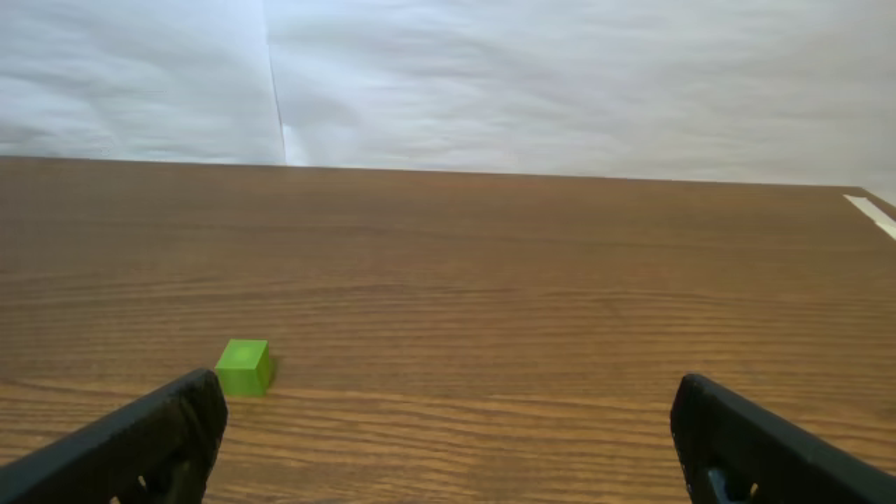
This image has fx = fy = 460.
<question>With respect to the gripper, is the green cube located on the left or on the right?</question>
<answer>left</answer>
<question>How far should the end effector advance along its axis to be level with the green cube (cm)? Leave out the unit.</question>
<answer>15.2</answer>
